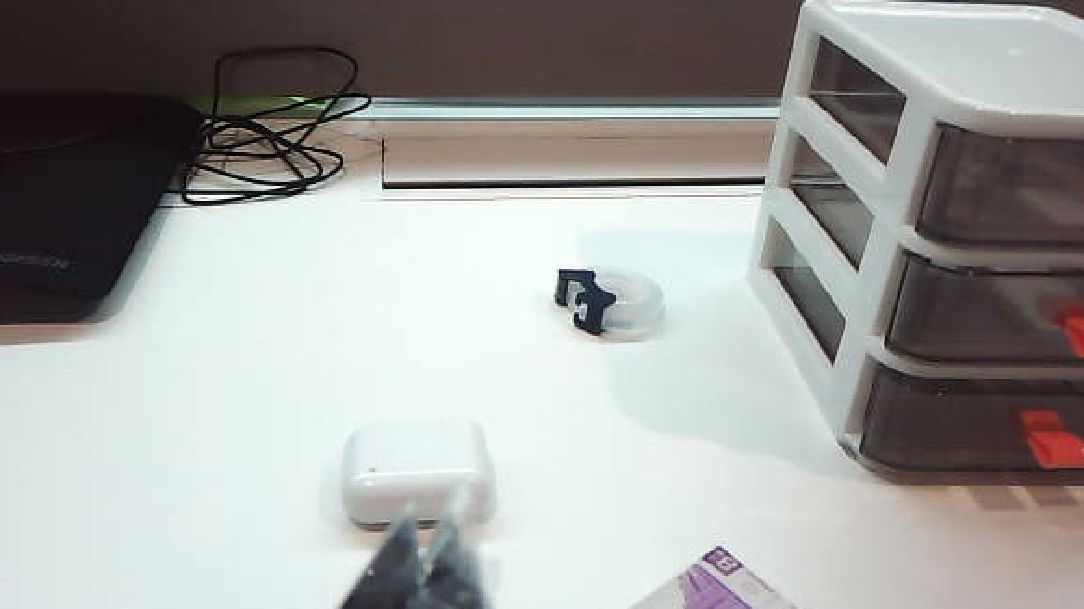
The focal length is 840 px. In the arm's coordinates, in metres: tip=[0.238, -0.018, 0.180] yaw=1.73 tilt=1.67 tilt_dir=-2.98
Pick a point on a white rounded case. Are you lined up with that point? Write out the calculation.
White rounded case: pixel (416, 470)
Going straight down, the gripper lands: below the image
Error right in the image ≈ -0.023 m
Error up in the image ≈ 0.169 m
Image right, in the arm's axes = (cos(yaw), sin(yaw)) = (cos(1.73), sin(1.73)) = (-0.159, 0.987)
Image up, in the arm's axes = (-sin(yaw), cos(yaw)) = (-0.987, -0.159)
Move = error right × image right + error up × image up = -0.023 × (-0.159, 0.987) + 0.169 × (-0.987, -0.159) = (-0.163, -0.050) m
Target = tip + move = (0.238, -0.018) + (-0.163, -0.050) = (0.075, -0.068) m
Distance to move = √((-0.163)² + (-0.050)²) = 0.170 m
Lined up (within 0.02 m)? 0.170 ≥ 0.02, so no
